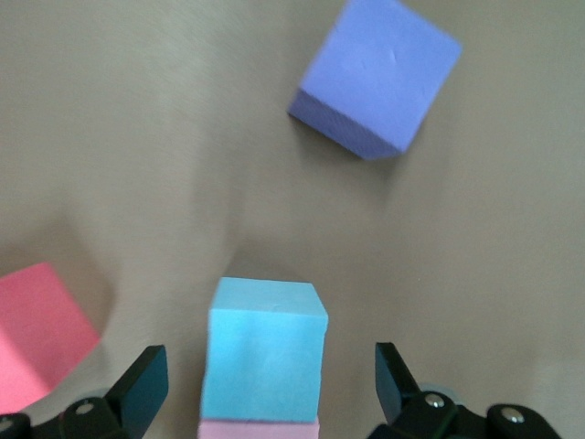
Q1. Quick one: depth of point (134,208)? Measure in centimetres. Number only.
A1. 22.0

Q2. I'm wondering how far point (51,54) is from point (551,277). Measure in centimetres. Number only.
A2. 36.5

Q3. what depth is point (551,277) at
Measure in centimetres. Number only.
A3. 26.0

Q4. How far away does point (372,198) sit from the point where this was shot? Measure in centimetres. Number only.
A4. 23.7

Q5. How far is point (0,172) away from point (133,375)? Measure in centimetres. Number only.
A5. 17.0

